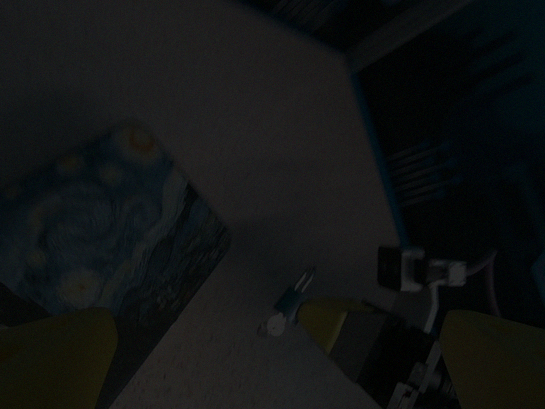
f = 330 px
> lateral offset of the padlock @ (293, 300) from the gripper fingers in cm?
right 1.3 cm
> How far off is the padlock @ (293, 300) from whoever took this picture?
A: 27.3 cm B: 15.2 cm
A
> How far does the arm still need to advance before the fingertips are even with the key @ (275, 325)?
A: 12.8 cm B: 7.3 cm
A
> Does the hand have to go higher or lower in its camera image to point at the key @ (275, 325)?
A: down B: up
A
